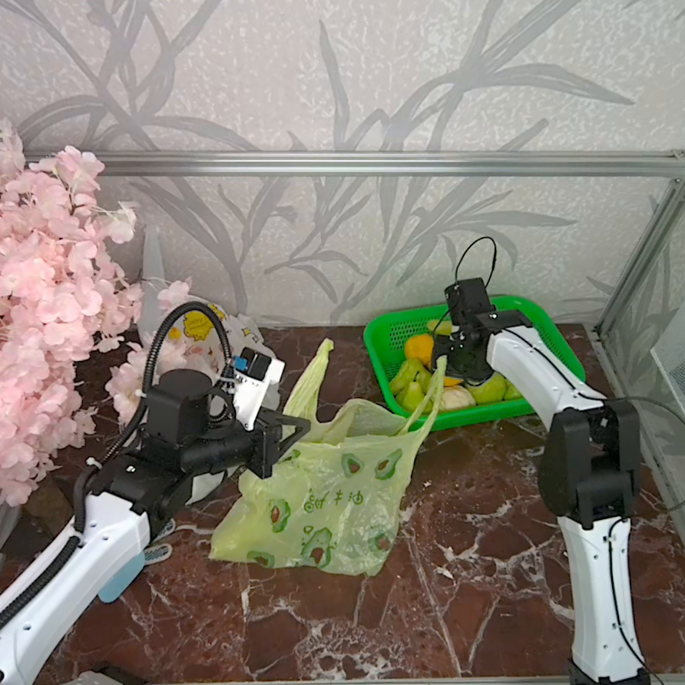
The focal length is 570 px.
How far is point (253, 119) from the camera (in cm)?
92.7
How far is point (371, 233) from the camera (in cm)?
109.6
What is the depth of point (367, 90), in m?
0.89
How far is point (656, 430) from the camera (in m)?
1.11
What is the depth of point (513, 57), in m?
0.86
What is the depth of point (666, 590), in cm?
87.5
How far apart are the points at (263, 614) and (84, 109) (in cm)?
84.3
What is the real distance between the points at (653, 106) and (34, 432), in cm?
103.2
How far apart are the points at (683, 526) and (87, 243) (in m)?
1.05
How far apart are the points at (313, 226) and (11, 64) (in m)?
0.55
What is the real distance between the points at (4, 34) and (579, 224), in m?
1.02
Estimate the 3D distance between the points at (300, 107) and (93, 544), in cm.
73.5
